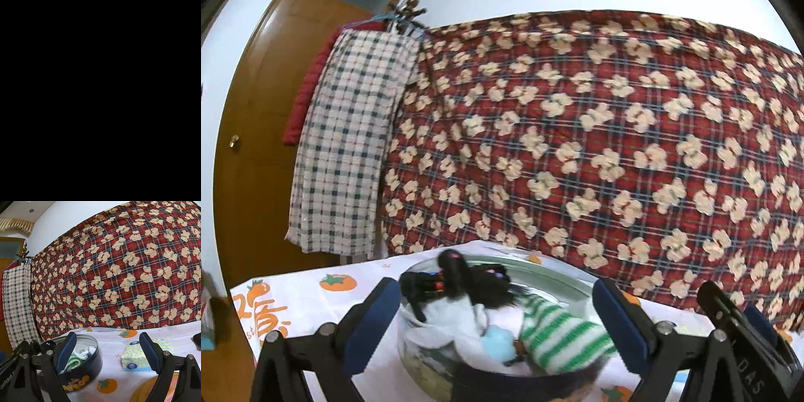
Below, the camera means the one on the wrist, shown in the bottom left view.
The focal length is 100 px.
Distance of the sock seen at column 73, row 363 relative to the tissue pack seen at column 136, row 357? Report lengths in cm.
That's roughly 13.8cm.
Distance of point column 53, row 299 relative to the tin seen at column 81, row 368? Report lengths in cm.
That's roughly 64.4cm.
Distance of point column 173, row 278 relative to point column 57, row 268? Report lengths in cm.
That's roughly 72.7cm.
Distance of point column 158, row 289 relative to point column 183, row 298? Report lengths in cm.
That's roughly 14.3cm.
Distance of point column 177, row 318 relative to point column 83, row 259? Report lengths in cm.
That's roughly 60.7cm.
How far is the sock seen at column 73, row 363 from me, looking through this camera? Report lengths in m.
That's 0.151m.
